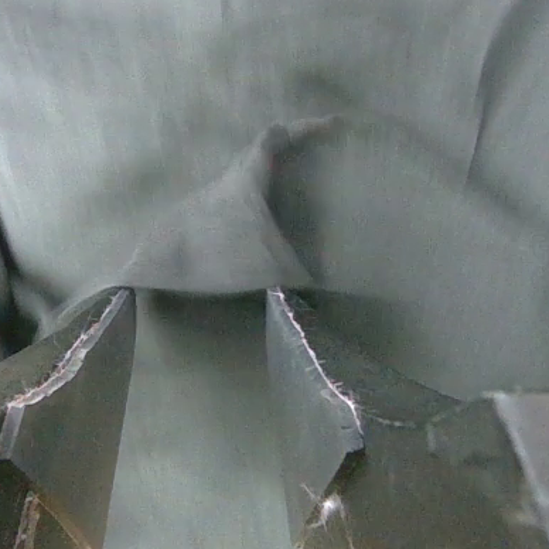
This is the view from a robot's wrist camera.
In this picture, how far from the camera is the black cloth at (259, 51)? Approximately 15.7 cm.
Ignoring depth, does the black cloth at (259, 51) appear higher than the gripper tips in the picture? Yes.
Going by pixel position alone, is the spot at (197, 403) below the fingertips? Yes.
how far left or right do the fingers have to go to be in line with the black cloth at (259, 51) 1.7 cm right.
